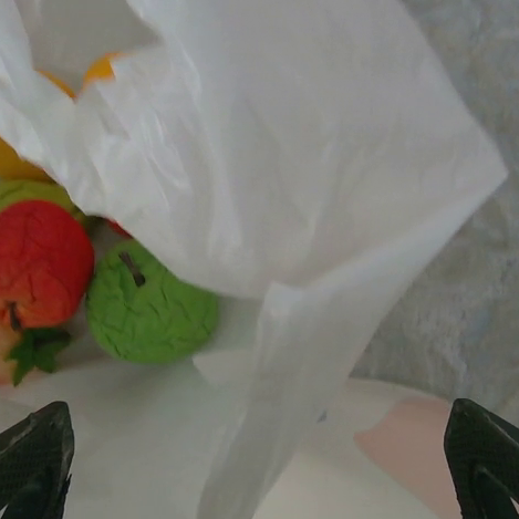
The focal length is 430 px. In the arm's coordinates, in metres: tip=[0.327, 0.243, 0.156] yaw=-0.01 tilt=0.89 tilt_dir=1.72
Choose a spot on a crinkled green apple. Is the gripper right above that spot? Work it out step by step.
Crinkled green apple: pixel (149, 309)
Going straight down, the gripper lands at: (310, 443)
Offset right in the picture ≈ -0.071 m
Offset up in the picture ≈ 0.059 m
Picture right, in the arm's axes = (cos(yaw), sin(yaw)) = (cos(-0.01), sin(-0.01)) = (1.000, -0.010)
Picture up, in the arm's axes = (-sin(yaw), cos(yaw)) = (0.010, 1.000)
Move = offset right * picture right + offset up * picture up = -0.071 * (1.000, -0.010) + 0.059 * (0.010, 1.000) = (-0.070, 0.060) m
Goal = tip + move = (0.327, 0.243) + (-0.070, 0.060) = (0.257, 0.303) m
Distance to move = sqrt((-0.070)^2 + 0.060^2) = 0.092 m
Lined up (within 0.02 m)? 0.092 >= 0.02, so no
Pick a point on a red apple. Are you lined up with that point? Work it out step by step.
Red apple: pixel (26, 260)
Going straight down, the gripper lands at: (310, 443)
Offset right in the picture ≈ -0.119 m
Offset up in the picture ≈ 0.075 m
Picture right, in the arm's axes = (cos(yaw), sin(yaw)) = (cos(-0.01), sin(-0.01)) = (1.000, -0.010)
Picture up, in the arm's axes = (-sin(yaw), cos(yaw)) = (0.010, 1.000)
Move = offset right * picture right + offset up * picture up = -0.119 * (1.000, -0.010) + 0.075 * (0.010, 1.000) = (-0.118, 0.076) m
Goal = tip + move = (0.327, 0.243) + (-0.118, 0.076) = (0.209, 0.319) m
Distance to move = sqrt((-0.118)^2 + 0.076^2) = 0.140 m
Lined up (within 0.02 m)? 0.140 >= 0.02, so no
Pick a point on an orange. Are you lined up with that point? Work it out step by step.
Orange: pixel (2, 156)
Going straight down, the gripper lands at: (310, 443)
Offset right in the picture ≈ -0.183 m
Offset up in the picture ≈ 0.168 m
Picture right, in the arm's axes = (cos(yaw), sin(yaw)) = (cos(-0.01), sin(-0.01)) = (1.000, -0.010)
Picture up, in the arm's axes = (-sin(yaw), cos(yaw)) = (0.010, 1.000)
Move = offset right * picture right + offset up * picture up = -0.183 * (1.000, -0.010) + 0.168 * (0.010, 1.000) = (-0.181, 0.170) m
Goal = tip + move = (0.327, 0.243) + (-0.181, 0.170) = (0.146, 0.413) m
Distance to move = sqrt((-0.181)^2 + 0.170^2) = 0.248 m
Lined up (within 0.02 m)? 0.248 >= 0.02, so no
